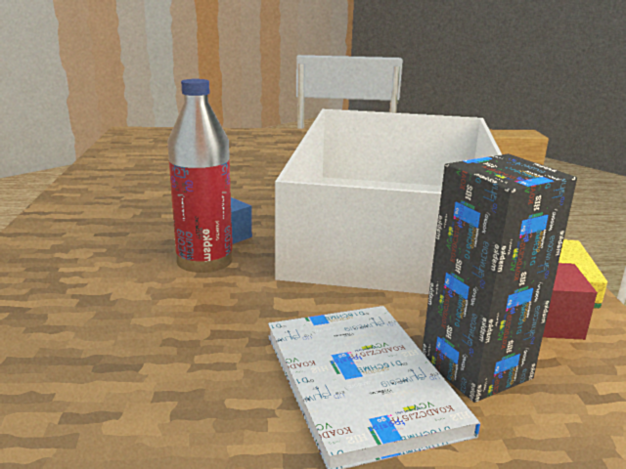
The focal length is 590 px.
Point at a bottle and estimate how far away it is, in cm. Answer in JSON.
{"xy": [200, 184], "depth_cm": 65.2}
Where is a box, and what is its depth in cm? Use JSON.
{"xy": [494, 271], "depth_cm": 44.6}
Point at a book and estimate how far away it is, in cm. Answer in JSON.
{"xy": [367, 388], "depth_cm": 48.6}
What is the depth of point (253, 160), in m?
1.112
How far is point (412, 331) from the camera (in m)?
0.593
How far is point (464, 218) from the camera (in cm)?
46.5
